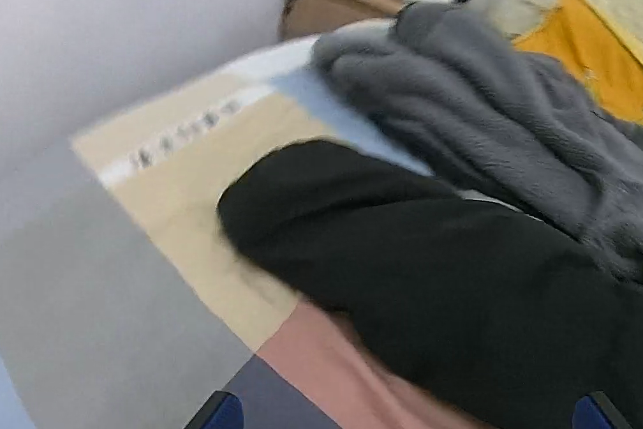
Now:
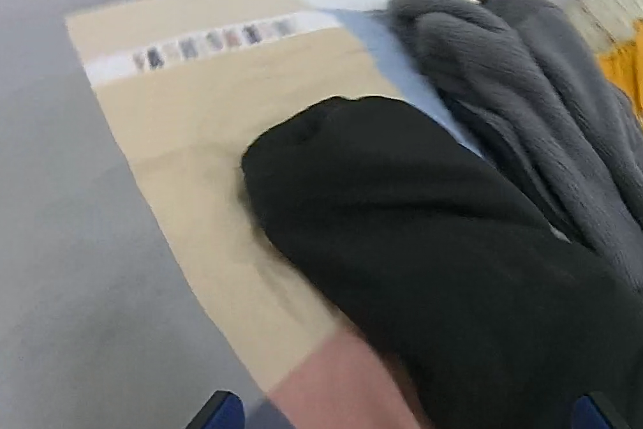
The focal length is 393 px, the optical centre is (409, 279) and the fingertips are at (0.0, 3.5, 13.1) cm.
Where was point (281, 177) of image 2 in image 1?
[245, 214]
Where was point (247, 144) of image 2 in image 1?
[218, 199]
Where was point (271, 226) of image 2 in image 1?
[244, 247]
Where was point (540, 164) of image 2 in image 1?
[457, 147]
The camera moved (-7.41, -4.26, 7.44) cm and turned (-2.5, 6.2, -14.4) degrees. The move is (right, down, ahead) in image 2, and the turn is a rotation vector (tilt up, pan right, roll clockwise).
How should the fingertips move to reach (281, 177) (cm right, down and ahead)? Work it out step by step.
In image 1: (245, 214)
Lens distortion: too large to triangulate
Depth ~ 18.3 cm
Right of the camera ~ -6.3 cm
Down from the camera ~ -5.1 cm
From the fingertips = (right, down, depth) - fingertips = (-6.3, -5.1, 18.3) - (0.0, 3.5, 13.1) = (-6.3, -8.6, 5.2) cm
Between the fingers? no
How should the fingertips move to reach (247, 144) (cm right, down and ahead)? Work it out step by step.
In image 1: (218, 199)
Lens distortion: too large to triangulate
Depth ~ 20.9 cm
Right of the camera ~ -9.6 cm
Down from the camera ~ -8.0 cm
From the fingertips = (right, down, depth) - fingertips = (-9.6, -8.0, 20.9) - (0.0, 3.5, 13.1) = (-9.6, -11.5, 7.8) cm
Between the fingers? no
